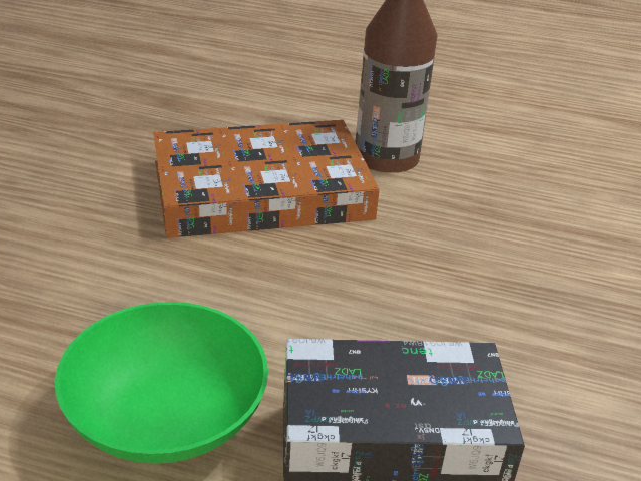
**Question:** What's the distance from my viewpoint to the spot at (x=424, y=74)? Use centimetres.
**Answer:** 78.9 centimeters

**Question:** I'd like to know how much farther the bowl at pixel (x=161, y=381) is than the box at pixel (x=398, y=412) from where the camera is. Use centimetres.
**Answer:** 9.0 centimeters

**Question:** Give the depth of the book at pixel (x=261, y=178) relative to the camera. Use centimetres.
**Answer:** 76.0 centimeters

**Question:** Say the depth of the spot at (x=536, y=43). Use centimetres.
**Answer:** 111.4 centimeters

**Question:** Let me know the depth of the spot at (x=234, y=203). Use centimetres.
**Answer:** 73.0 centimeters

**Question:** quick q: the spot at (x=259, y=370) under 110 centimeters from the cam?
**Answer:** Yes

